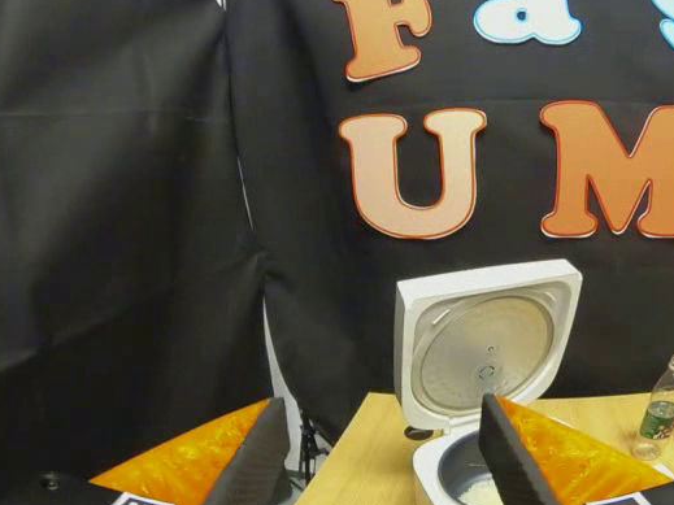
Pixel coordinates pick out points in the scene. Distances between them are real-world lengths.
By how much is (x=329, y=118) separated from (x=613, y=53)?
619 millimetres

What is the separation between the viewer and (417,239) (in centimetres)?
83.8

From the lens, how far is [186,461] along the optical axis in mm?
101

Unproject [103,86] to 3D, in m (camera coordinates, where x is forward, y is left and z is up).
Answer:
(0.615, 0.437, 0.332)

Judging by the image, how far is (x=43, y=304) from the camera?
0.517 m

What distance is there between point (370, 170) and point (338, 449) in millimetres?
634

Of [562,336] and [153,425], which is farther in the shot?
[153,425]

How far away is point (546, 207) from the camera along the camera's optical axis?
713 millimetres

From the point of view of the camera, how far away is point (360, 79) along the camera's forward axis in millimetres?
803

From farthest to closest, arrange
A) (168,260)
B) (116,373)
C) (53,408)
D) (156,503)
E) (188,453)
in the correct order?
1. (168,260)
2. (116,373)
3. (53,408)
4. (188,453)
5. (156,503)

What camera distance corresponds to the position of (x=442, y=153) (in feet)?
2.529

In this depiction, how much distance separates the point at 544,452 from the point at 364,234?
2.621 feet

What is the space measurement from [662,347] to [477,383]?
1.851ft

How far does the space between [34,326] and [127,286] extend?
0.682 feet

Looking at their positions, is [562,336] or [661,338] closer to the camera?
[562,336]

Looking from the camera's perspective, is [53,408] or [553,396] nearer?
[53,408]

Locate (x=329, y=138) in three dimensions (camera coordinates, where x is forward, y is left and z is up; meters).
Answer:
(0.876, 0.021, 0.282)

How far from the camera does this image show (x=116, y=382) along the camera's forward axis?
24.60 inches

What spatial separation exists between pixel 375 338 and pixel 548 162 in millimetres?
582

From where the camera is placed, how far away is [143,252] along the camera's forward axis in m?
0.714

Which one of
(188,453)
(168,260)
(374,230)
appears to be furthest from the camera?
(374,230)

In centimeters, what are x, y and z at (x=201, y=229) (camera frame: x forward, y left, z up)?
(86.1, 29.2, 5.4)

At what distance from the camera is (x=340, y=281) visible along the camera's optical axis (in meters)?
0.997
